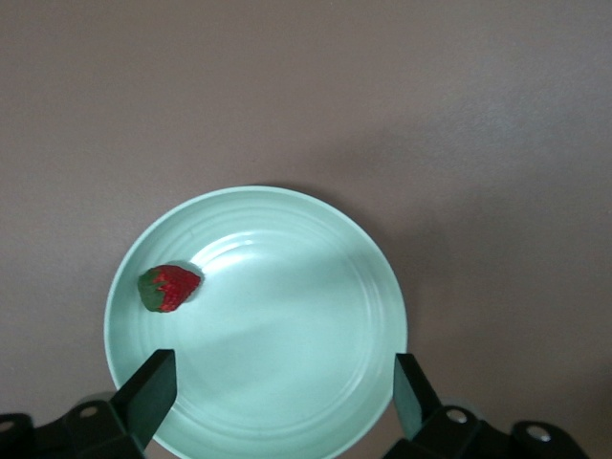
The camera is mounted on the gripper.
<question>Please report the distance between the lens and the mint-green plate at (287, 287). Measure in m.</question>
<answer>About 0.262 m.</answer>
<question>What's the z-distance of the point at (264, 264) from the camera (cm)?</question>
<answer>26.0 cm.</answer>
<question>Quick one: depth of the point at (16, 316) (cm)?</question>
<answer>26.5 cm.</answer>
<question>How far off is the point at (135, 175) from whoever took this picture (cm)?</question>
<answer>Roughly 25.8 cm from the viewpoint.</answer>
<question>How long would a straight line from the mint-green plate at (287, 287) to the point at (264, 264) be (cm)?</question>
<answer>2.3 cm or so.</answer>
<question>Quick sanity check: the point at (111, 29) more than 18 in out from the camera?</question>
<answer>no</answer>
